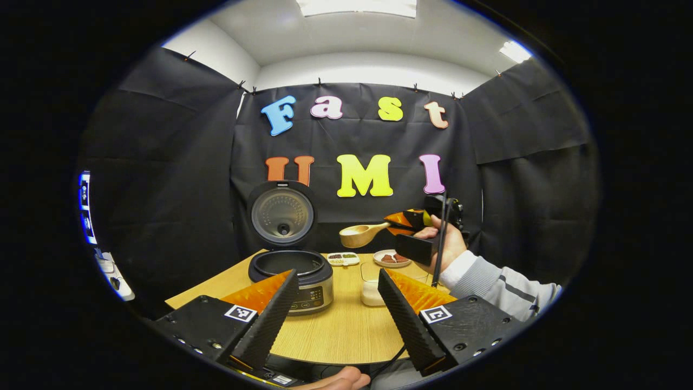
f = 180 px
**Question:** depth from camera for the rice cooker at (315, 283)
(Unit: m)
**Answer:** 0.344 meters.

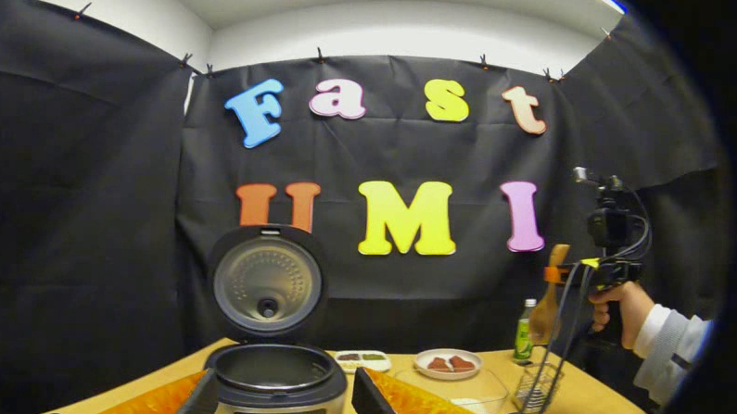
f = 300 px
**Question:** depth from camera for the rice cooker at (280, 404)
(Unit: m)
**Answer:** 0.277 meters.

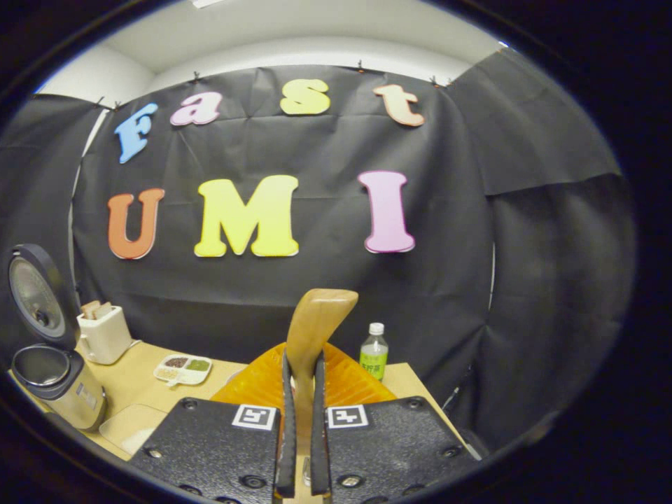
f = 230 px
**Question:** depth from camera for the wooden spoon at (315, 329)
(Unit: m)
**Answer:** 0.107 meters.

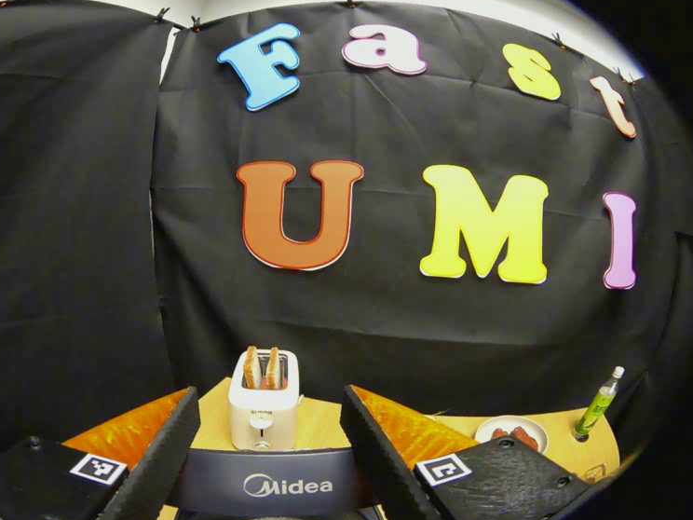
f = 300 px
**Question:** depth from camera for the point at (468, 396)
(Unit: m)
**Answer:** 0.700 meters.

